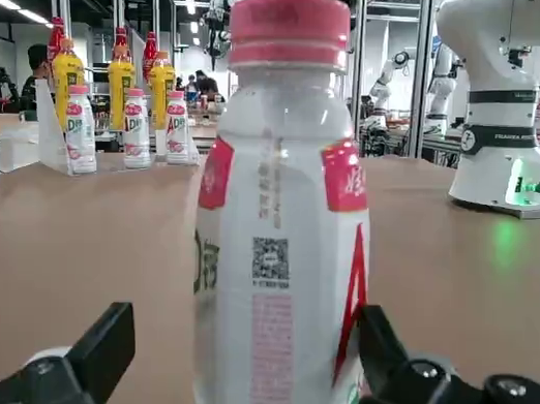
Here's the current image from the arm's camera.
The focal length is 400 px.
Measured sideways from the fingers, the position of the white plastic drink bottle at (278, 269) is 1.1 centimetres right.
